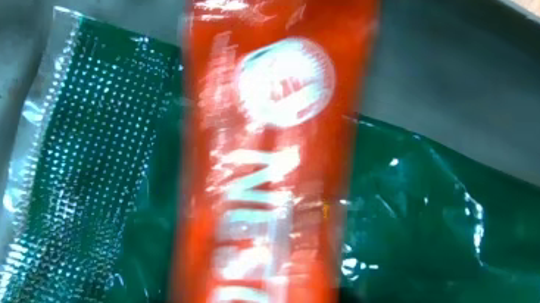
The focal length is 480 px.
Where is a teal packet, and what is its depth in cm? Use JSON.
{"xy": [84, 143], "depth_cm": 9.4}
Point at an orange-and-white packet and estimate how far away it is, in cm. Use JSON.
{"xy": [280, 27], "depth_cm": 7.1}
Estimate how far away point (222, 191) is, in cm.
7.2
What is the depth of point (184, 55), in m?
0.09
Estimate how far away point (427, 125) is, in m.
0.10
